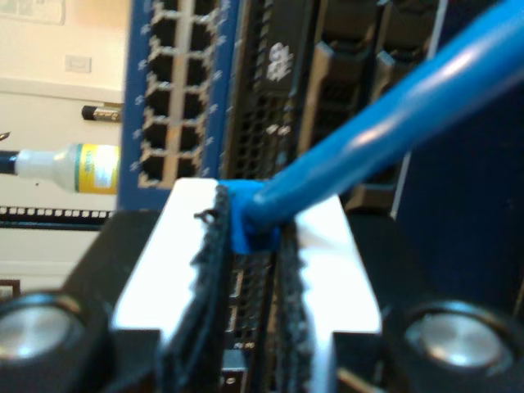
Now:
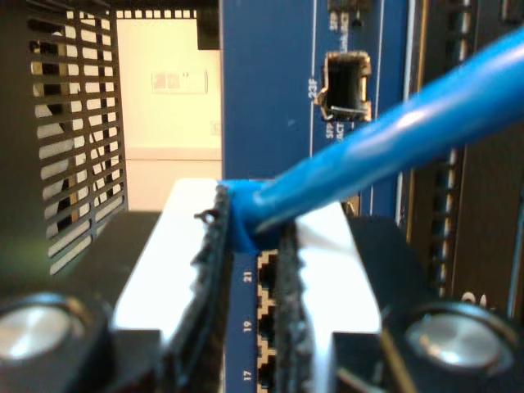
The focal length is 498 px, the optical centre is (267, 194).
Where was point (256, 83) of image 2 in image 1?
out of view
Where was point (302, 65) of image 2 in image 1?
out of view
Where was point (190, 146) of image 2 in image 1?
[42, 80]
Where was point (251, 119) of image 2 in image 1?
out of view
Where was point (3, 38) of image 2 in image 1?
out of view
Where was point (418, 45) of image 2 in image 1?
out of view
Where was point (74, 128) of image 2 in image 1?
out of view
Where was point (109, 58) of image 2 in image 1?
out of view
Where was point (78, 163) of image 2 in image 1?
out of view
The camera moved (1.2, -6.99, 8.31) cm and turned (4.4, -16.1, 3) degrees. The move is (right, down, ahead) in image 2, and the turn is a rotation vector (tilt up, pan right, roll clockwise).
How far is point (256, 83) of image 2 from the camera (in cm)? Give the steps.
Same point in image 1: out of view, so can't triangulate
Depth: about 12.4 cm
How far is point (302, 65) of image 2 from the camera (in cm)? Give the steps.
Same point in image 1: out of view, so can't triangulate
Depth: about 12.2 cm
